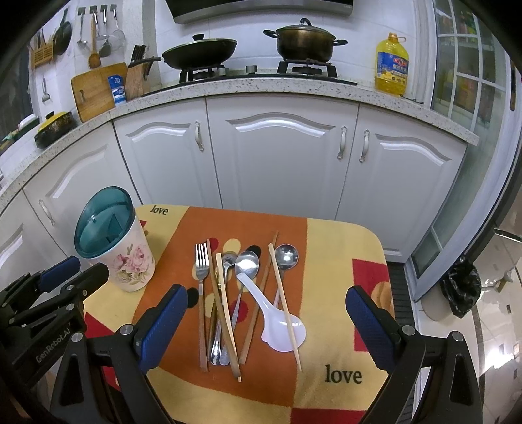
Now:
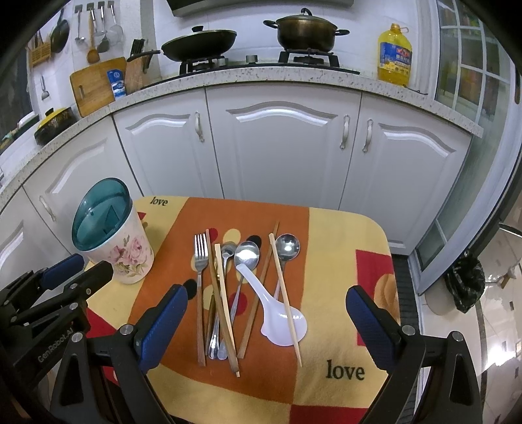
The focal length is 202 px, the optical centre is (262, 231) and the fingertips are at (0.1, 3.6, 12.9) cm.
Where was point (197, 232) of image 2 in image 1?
[198, 241]
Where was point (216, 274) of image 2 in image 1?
[217, 282]
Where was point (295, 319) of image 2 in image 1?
[295, 325]
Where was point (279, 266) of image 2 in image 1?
[279, 275]
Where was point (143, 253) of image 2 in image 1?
[145, 261]
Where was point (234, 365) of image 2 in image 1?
[236, 370]
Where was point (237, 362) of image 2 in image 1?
[238, 367]
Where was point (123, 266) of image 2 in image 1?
[125, 274]
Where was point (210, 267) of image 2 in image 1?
[211, 276]
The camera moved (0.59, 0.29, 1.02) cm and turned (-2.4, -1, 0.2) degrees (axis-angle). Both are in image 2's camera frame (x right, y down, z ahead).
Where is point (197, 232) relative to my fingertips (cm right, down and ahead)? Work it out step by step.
Same point in image 1: (198, 241)
Lens distortion: small
Without the rotation = (198, 241) rotated by (2.4, 1, -0.2) degrees = (202, 233)
Disparity in x = 202 - 197 = 5 px, too small to triangulate
Depth by eye ≈ 35.9 cm
Right of the camera ≈ -12.0 cm
Down from the camera ≈ 0.2 cm
From the fingertips = (right, down, depth) - fingertips = (-12.0, 0.2, 35.9) - (0.1, 3.6, 12.9) = (-12.1, -3.4, 23.0) cm
Between the fingers? no
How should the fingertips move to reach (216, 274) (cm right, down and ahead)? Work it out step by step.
Same point in image 1: (217, 282)
Lens distortion: small
Without the rotation = (217, 282) rotated by (2.4, 1, -0.2) degrees = (221, 273)
Disparity in x = 221 - 216 = 5 px, too small to triangulate
Depth by eye ≈ 29.6 cm
Right of the camera ≈ -7.0 cm
Down from the camera ≈ 6.5 cm
From the fingertips = (right, down, depth) - fingertips = (-7.0, 6.5, 29.6) - (0.1, 3.6, 12.9) = (-7.1, 2.9, 16.7) cm
Between the fingers? no
